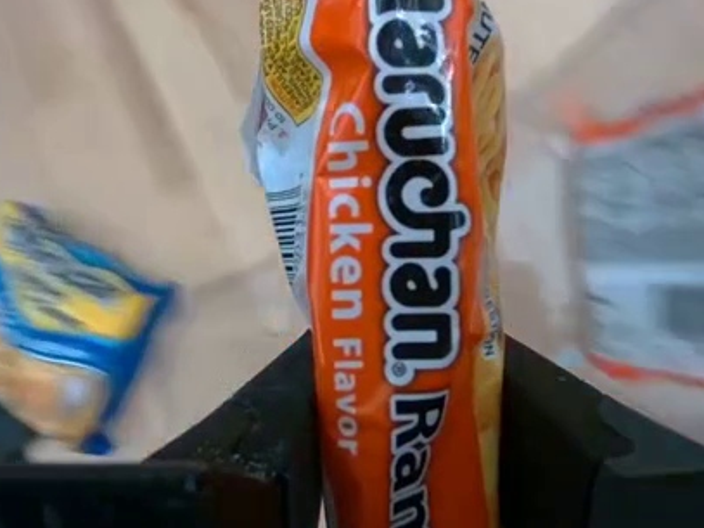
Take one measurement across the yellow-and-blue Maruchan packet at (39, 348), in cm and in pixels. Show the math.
Actual size ≈ 11.2 cm
Opposite edges: (13, 413), (83, 243)
Size in pixels = sqrt((83 - 13)^2 + (413 - 243)^2) = 184 px
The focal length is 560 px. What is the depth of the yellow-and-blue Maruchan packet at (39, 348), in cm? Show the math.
Depth = focal length * actual size / size in pixels = 560 * 11.2 / 184 = 34.1 cm
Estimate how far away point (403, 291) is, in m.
0.073
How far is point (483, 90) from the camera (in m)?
0.079
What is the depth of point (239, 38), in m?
0.336
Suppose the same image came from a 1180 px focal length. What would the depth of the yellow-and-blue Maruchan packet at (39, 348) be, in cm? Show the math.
Depth = focal length * actual size / size in pixels = 1180 * 11.2 / 184 = 71.8 cm
